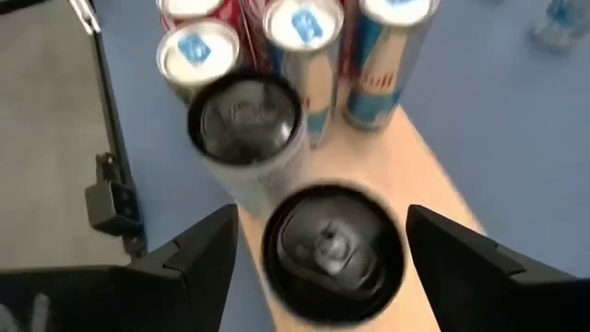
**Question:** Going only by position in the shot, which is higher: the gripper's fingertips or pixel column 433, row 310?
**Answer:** the gripper's fingertips

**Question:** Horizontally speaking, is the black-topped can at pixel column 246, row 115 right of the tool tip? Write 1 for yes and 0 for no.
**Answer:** 0

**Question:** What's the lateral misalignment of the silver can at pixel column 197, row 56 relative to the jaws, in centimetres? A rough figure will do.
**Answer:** left: 7 cm

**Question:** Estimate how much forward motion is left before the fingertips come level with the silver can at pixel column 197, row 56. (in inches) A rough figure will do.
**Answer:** approx. 4 in

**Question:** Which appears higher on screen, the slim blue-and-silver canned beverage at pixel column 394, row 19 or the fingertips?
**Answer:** the slim blue-and-silver canned beverage at pixel column 394, row 19

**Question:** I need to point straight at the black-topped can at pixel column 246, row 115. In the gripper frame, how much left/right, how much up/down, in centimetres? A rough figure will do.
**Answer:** left: 4 cm / up: 3 cm

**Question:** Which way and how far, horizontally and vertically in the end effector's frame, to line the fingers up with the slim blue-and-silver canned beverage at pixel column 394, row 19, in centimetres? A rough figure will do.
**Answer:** right: 5 cm / up: 8 cm

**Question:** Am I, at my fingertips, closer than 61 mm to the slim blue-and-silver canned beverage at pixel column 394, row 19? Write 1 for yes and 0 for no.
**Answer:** 0

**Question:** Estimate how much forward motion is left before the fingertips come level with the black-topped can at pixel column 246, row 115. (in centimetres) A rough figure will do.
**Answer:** approx. 4 cm

